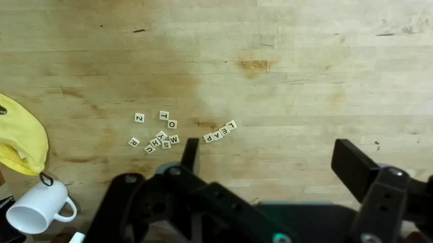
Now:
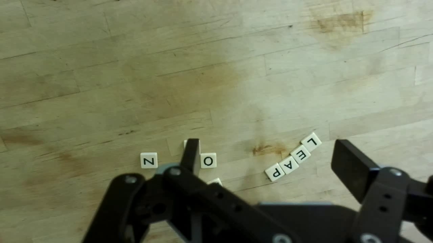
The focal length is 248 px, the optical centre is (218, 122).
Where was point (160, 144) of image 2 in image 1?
[146, 110]
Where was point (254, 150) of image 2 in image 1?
[199, 123]
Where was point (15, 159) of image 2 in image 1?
[67, 103]
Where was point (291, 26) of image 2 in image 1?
[226, 61]
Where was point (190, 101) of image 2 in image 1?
[166, 90]
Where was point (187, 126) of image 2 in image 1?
[163, 103]
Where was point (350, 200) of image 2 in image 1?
[251, 162]
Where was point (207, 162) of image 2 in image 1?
[171, 125]
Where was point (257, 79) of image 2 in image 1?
[205, 86]
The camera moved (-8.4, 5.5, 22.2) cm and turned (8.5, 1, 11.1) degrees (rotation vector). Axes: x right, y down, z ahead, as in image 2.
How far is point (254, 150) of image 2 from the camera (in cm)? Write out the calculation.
In image 1: (199, 123)
Lens distortion: small
Without the rotation = (199, 123) rotated by (-8.5, -1, -11.1) degrees = (199, 164)
Disparity in x = 199 - 254 = -55 px
Pixels from centre = 199 - 218 = -19 px
Depth = (focal length * move right - pixels from centre * move ahead) / disparity = (248 * (-8.4) - (-19) * 22.2) / (-55) = (-2083.2 - (-421.8)) / (-55) = -1661.4 / (-55) = 30.2 cm
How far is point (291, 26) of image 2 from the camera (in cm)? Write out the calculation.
In image 1: (226, 61)
Lens distortion: small
Without the rotation = (226, 61) rotated by (-8.5, -1, -11.1) degrees = (213, 99)
Disparity in x = 213 - 291 = -78 px
Pixels from centre = 213 - 218 = -5 px
Depth = (focal length * move right - pixels from centre * move ahead) / disparity = (248 * (-8.4) - (-5) * 22.2) / (-78) = (-2083.2 - (-111)) / (-78) = -1972.2 / (-78) = 25.3 cm
